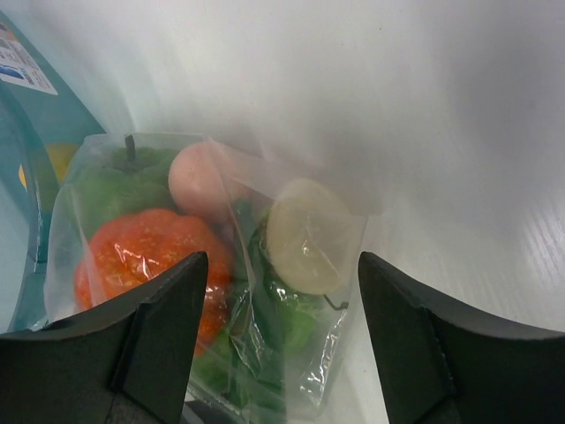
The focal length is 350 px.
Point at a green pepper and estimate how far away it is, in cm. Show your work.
Location: (126, 185)
Edge pixels: (65, 204), (169, 165)
Size in pixels = √((169 − 65)² + (204 − 165)²) = 111 px
Real size ≈ 5.7 cm
Distance = focal length × real size ÷ size in pixels = 350 × 5.7 ÷ 111 = 18.0 cm
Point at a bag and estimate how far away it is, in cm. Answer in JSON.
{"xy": [146, 200], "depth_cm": 17.8}
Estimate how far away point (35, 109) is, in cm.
23.4
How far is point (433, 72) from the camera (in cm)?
16.0
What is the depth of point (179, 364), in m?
0.112
